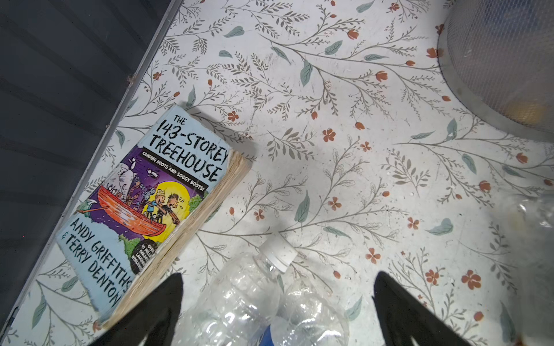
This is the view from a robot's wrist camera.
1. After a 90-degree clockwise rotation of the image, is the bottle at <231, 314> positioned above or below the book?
below
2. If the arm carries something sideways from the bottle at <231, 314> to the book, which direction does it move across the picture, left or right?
left
